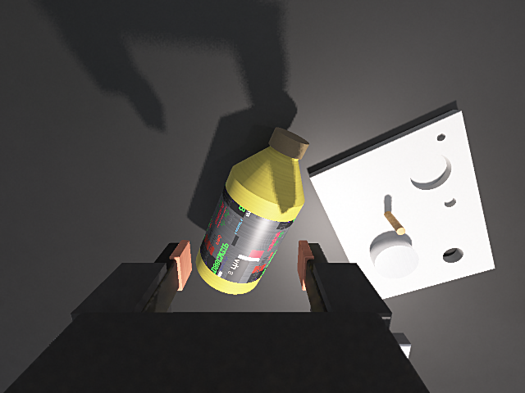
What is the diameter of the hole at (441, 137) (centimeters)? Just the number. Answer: 0.7
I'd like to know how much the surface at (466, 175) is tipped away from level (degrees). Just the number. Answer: 0
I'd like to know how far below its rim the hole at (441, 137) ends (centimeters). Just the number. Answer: 0.6
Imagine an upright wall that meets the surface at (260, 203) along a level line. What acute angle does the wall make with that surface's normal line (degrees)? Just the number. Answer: 4
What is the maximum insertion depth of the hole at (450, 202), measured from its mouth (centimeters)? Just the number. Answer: 0.5
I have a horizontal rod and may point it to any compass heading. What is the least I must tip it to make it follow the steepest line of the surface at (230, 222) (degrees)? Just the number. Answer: 30
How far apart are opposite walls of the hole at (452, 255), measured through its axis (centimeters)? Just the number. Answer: 2.0
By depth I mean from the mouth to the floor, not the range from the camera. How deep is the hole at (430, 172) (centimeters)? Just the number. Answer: 0.8
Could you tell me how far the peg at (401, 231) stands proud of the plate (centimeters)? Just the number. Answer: 3.1
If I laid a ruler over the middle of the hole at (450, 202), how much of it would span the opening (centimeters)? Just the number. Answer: 1.0
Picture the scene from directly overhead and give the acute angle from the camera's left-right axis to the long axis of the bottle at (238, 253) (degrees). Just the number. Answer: 66
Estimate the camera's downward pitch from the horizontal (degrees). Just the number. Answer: 65
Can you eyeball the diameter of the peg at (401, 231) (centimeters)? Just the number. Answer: 0.7
